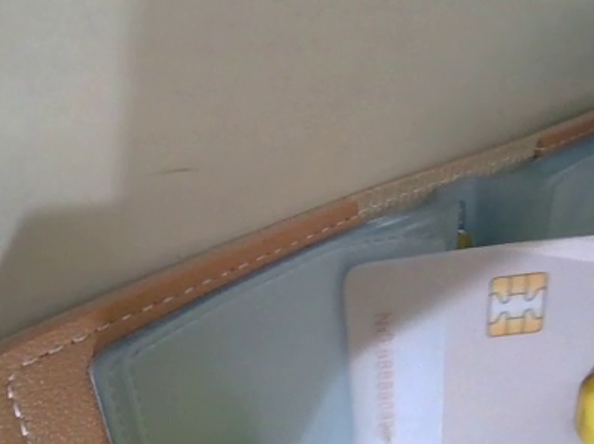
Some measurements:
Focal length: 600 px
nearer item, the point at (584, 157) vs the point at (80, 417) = the point at (80, 417)
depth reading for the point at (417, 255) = 3.6 in
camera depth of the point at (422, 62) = 3.7 in
